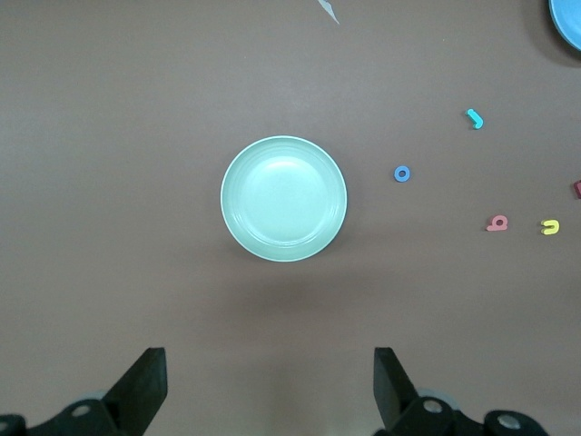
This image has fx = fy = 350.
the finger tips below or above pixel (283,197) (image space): below
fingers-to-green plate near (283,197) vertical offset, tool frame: 2.6 inches up
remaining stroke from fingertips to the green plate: 16.3 inches
